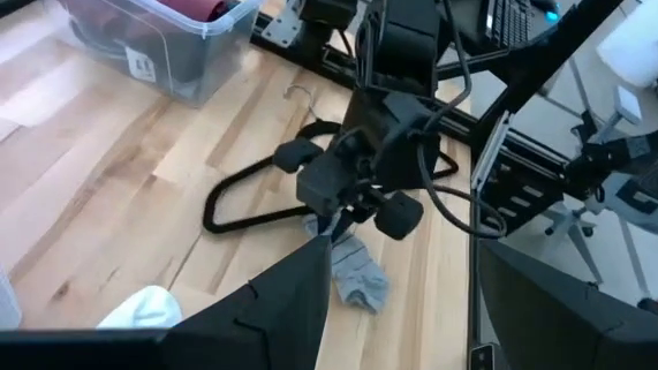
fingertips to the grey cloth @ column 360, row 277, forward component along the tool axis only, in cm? 31 cm.
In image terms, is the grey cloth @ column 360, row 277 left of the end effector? Yes.
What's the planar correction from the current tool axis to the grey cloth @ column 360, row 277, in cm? Left 3 cm; down 21 cm.
